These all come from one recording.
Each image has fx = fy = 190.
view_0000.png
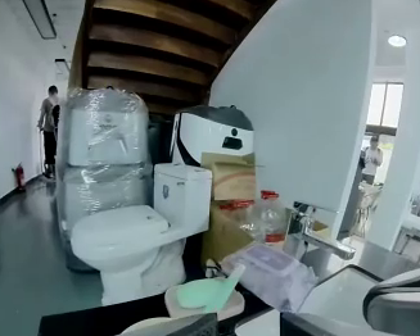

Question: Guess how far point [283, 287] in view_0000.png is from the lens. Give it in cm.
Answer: It's 25.4 cm away.

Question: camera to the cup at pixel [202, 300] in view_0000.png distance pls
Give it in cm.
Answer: It's roughly 26.7 cm from the lens.

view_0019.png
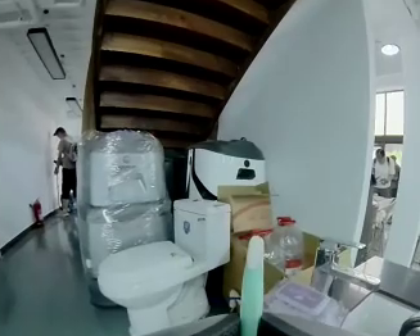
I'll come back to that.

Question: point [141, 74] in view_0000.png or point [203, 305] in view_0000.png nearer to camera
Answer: Pretty sure it's point [203, 305] in view_0000.png.

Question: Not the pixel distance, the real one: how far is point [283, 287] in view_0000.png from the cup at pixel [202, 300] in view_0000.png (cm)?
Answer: I get 13.7 cm.

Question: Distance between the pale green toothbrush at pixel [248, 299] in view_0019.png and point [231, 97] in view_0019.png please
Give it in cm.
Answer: They're about 219.7 cm apart.

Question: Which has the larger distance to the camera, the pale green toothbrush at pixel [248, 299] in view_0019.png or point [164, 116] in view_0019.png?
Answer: It would be point [164, 116] in view_0019.png.

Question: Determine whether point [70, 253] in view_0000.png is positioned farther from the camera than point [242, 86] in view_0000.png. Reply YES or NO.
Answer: NO

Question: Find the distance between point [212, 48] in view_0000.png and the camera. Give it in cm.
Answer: Point [212, 48] in view_0000.png sits about 190.7 cm away.

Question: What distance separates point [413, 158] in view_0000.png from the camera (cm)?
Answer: Looks like 112.0 cm.

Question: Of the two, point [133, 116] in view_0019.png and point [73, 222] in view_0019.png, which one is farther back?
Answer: Point [73, 222] in view_0019.png, I'd say.

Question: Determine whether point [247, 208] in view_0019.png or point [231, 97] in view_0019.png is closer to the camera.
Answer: Point [247, 208] in view_0019.png is closer to the camera.

